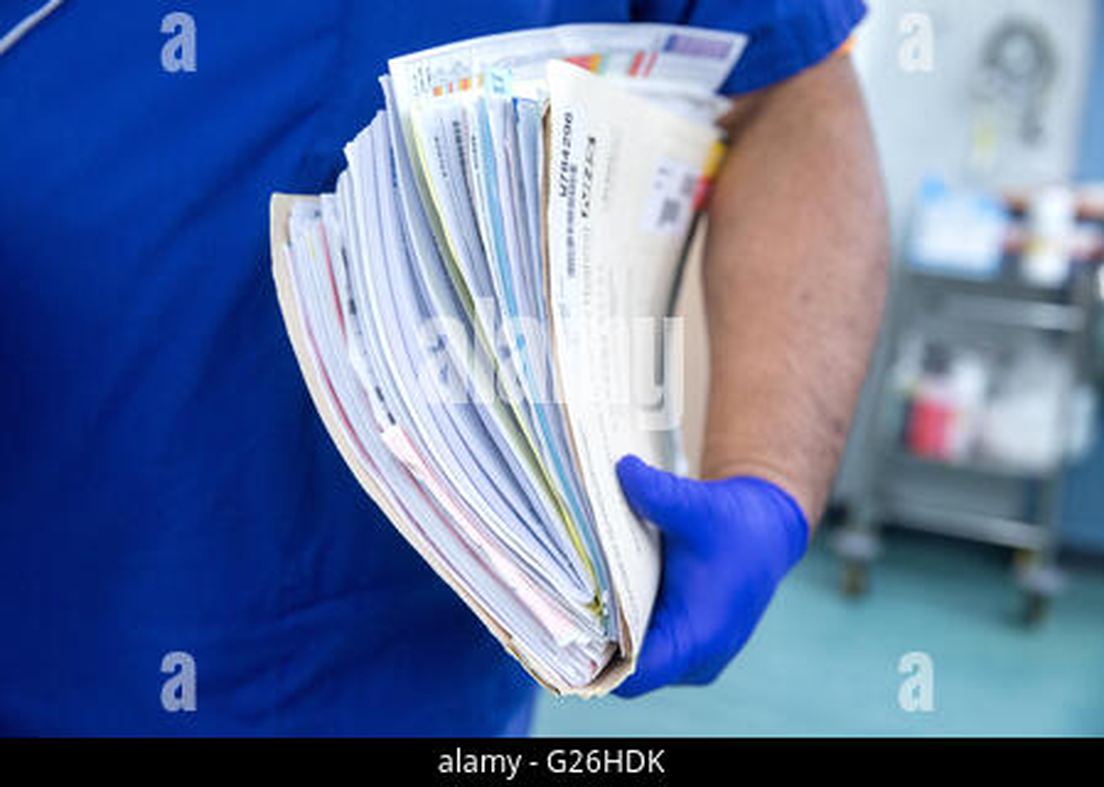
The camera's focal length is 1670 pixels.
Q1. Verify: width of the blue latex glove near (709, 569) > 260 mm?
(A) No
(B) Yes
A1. A

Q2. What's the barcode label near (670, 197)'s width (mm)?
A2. 26 mm

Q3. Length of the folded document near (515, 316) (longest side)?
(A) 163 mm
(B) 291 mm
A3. B

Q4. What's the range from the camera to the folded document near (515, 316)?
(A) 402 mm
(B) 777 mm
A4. B

